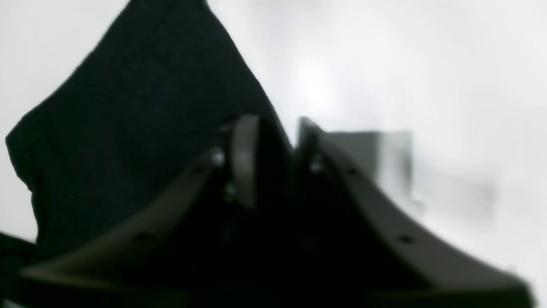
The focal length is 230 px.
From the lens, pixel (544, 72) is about 119 mm away.
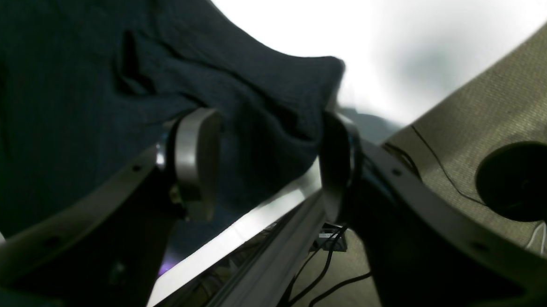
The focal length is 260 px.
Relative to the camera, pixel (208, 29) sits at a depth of 172 mm.
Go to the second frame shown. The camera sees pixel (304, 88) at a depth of 149 mm.
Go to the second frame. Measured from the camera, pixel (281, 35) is 155 mm away.
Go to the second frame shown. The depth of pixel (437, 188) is 789 mm.
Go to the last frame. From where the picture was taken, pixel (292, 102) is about 151 mm away.
